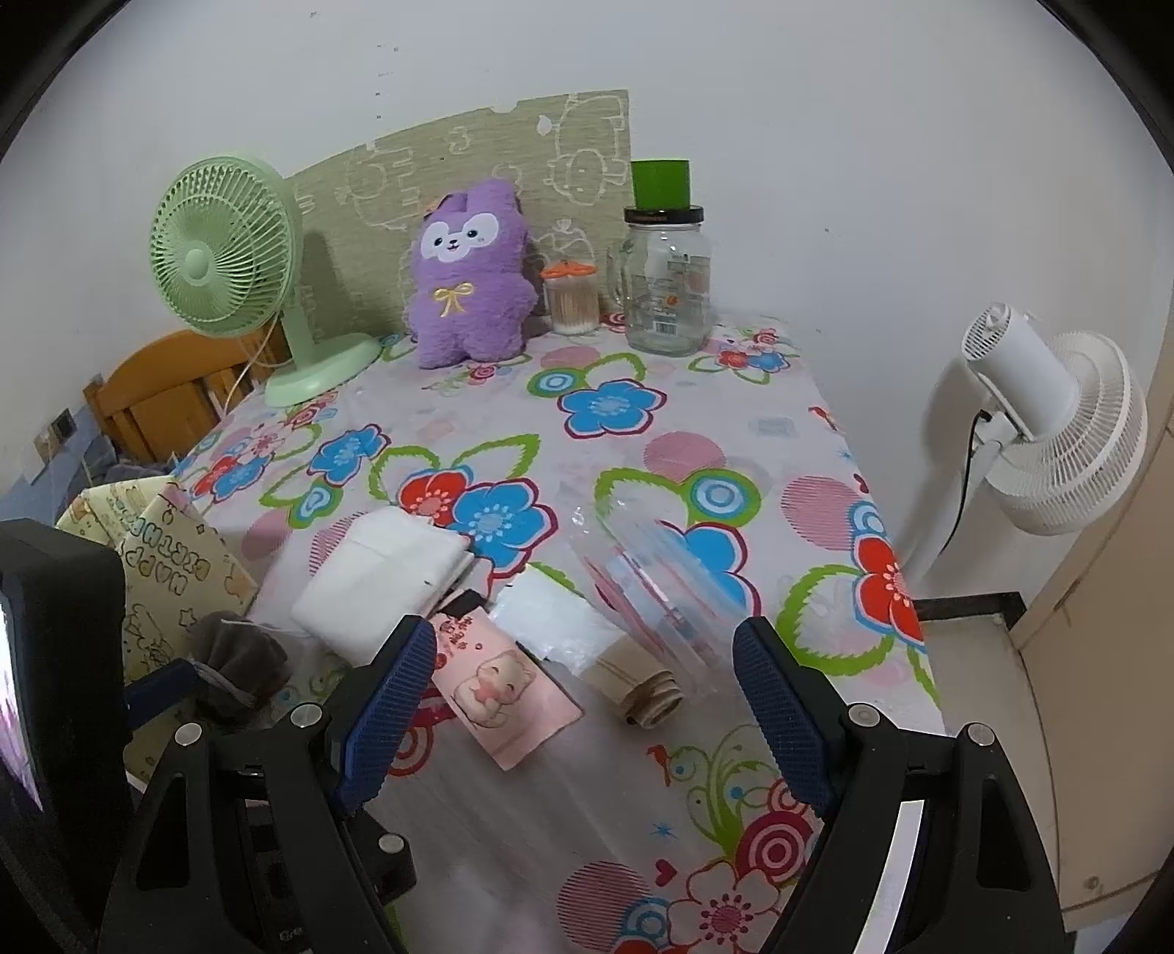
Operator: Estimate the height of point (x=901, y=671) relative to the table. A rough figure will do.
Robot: ~0 centimetres
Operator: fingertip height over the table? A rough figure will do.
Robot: ~6 centimetres
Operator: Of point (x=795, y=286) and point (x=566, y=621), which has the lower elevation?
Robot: Point (x=566, y=621)
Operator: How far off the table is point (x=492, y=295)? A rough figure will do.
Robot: ~7 centimetres
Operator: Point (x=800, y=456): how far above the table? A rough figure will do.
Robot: ~0 centimetres
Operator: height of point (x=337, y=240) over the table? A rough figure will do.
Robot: ~16 centimetres
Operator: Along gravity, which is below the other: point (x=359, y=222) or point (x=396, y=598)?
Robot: Point (x=396, y=598)
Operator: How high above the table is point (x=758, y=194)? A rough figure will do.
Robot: ~15 centimetres
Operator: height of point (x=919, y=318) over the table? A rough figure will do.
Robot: ~2 centimetres
